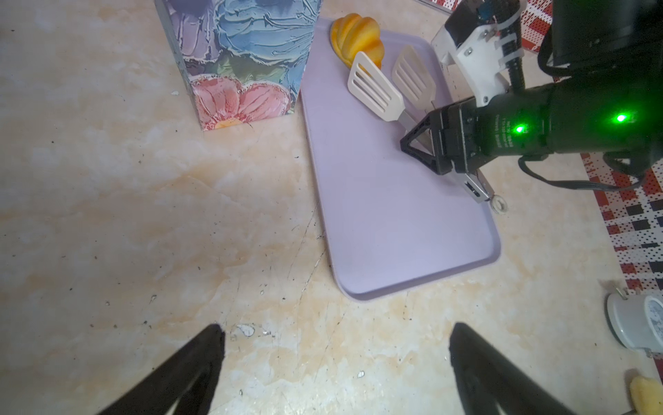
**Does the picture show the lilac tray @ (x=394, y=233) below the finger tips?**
No.

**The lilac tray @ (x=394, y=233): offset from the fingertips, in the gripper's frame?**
You'd move 7.8 cm right, 7.8 cm down and 19.1 cm forward.

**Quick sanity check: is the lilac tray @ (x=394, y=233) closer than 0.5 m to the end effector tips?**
Yes

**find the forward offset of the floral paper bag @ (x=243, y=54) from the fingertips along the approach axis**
About 17.0 cm, forward only.

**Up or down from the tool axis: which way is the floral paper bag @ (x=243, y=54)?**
It's up in the gripper's frame.

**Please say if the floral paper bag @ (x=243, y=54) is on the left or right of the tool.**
Left, that's it.

